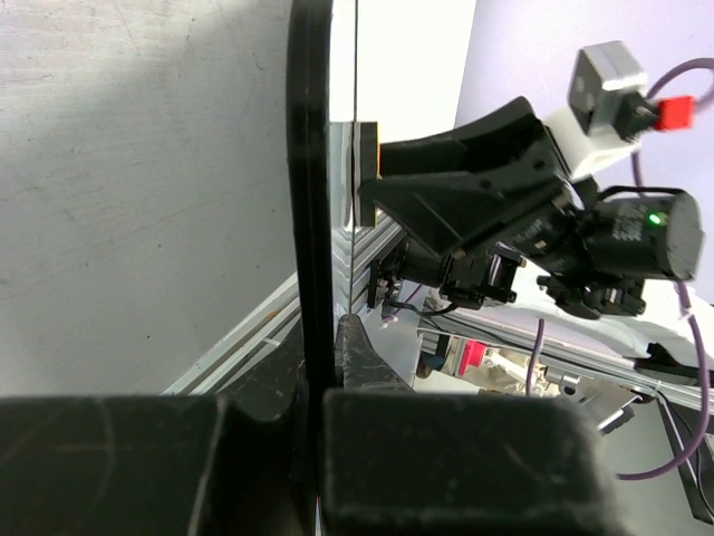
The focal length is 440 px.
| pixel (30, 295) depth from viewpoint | 15.3 centimetres |
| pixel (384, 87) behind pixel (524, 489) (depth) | 37.4 centimetres |
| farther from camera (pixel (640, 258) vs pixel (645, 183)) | pixel (645, 183) |
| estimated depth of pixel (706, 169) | 65.3 centimetres |
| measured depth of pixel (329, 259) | 7.1 centimetres |
